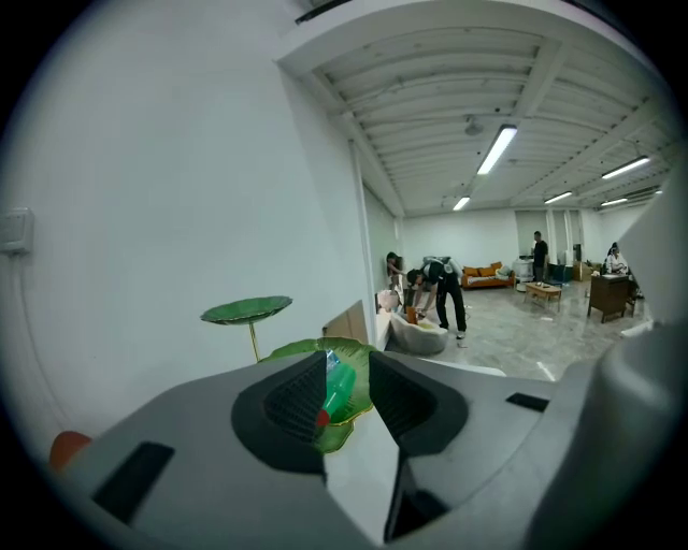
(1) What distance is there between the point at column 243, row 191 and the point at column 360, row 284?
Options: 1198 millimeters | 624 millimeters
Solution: 1198 millimeters
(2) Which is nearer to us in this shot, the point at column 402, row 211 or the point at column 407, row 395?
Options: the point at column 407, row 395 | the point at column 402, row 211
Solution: the point at column 407, row 395
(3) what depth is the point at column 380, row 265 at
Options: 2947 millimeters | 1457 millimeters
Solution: 2947 millimeters
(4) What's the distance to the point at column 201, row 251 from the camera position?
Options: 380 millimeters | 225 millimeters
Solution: 380 millimeters
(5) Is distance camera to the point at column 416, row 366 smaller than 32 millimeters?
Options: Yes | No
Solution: No
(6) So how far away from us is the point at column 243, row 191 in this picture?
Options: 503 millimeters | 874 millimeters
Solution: 503 millimeters
